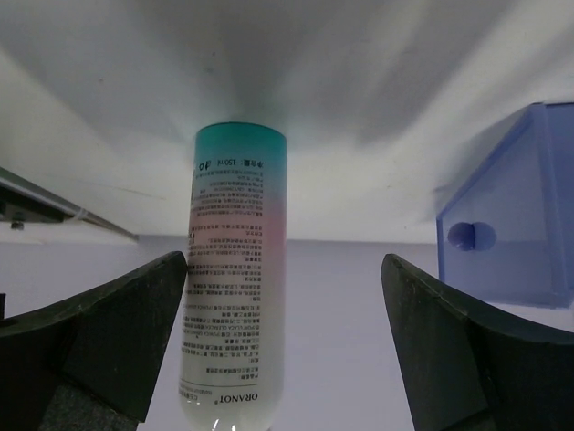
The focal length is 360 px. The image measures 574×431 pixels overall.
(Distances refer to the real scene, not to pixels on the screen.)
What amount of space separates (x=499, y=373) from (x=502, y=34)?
87 mm

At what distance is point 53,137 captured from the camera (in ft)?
0.57

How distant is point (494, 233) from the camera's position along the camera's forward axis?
0.597 ft

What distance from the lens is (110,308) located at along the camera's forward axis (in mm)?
92

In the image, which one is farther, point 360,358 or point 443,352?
point 360,358

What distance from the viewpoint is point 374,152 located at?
0.18 metres

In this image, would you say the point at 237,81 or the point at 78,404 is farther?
the point at 237,81

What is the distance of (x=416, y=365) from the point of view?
0.10 meters

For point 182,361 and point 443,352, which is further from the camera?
point 182,361

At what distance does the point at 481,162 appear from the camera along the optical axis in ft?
0.64

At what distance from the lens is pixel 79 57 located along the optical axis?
4.39 inches

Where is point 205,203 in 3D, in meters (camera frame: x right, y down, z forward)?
(-0.032, -0.005, 0.143)

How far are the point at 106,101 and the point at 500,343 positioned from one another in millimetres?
148

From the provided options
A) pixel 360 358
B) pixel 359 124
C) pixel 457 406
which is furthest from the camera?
pixel 360 358

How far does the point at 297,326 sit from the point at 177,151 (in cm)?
40.9

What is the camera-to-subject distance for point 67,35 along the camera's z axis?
101 mm

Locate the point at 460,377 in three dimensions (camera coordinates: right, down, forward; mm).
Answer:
(38, 35, 77)

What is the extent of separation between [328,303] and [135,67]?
0.48 meters

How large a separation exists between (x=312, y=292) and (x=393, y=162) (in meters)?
0.38

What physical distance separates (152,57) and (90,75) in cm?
2.7

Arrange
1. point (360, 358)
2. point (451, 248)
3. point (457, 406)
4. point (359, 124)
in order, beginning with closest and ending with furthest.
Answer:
point (457, 406), point (359, 124), point (451, 248), point (360, 358)

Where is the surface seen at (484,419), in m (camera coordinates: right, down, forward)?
(0.040, 0.041, 0.071)

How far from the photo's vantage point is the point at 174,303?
0.14 m
